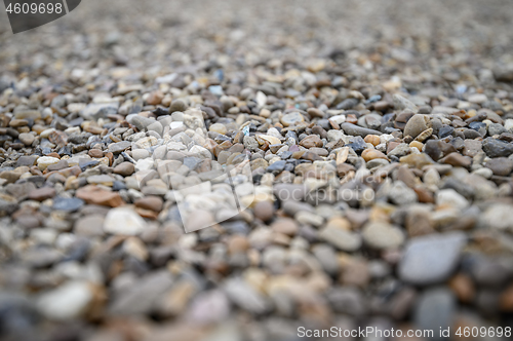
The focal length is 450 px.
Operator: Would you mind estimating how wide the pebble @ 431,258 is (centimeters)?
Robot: 2.7 centimetres
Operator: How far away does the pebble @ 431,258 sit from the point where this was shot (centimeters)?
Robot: 24.6 centimetres
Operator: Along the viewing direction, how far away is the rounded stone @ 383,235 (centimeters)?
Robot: 26.7 centimetres
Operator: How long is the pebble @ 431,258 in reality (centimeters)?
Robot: 4.2 centimetres
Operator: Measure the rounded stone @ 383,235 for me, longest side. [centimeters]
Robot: 2.5 centimetres
